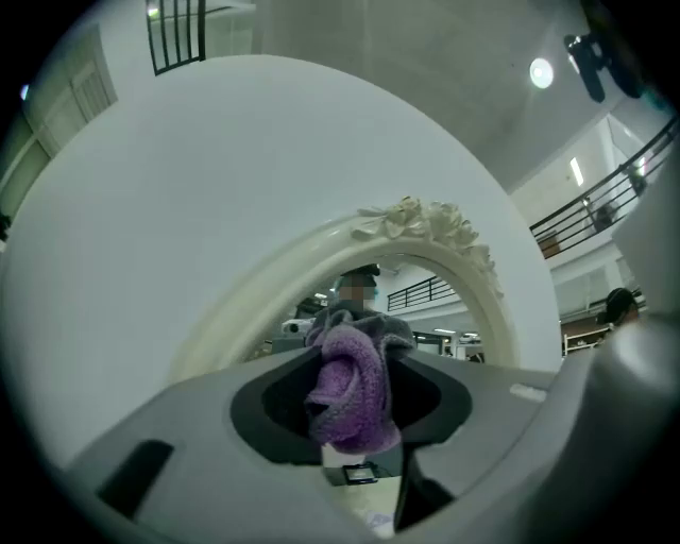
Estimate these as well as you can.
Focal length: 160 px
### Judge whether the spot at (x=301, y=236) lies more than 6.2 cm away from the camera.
yep

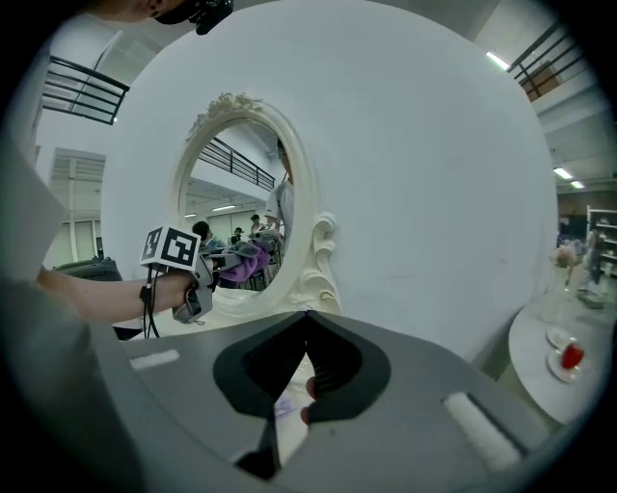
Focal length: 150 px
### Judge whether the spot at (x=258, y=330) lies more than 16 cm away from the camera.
nope

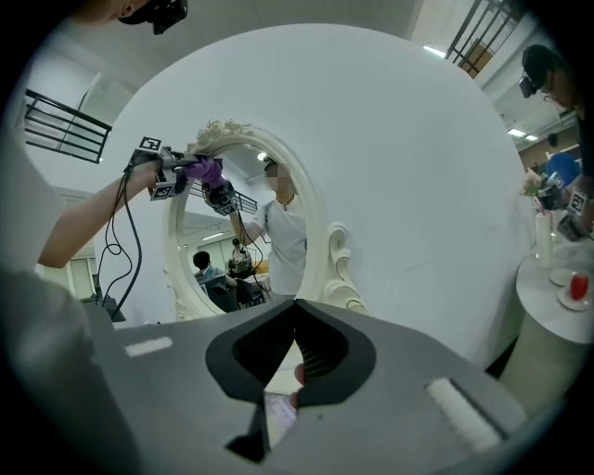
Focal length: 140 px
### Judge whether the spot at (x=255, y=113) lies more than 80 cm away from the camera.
nope

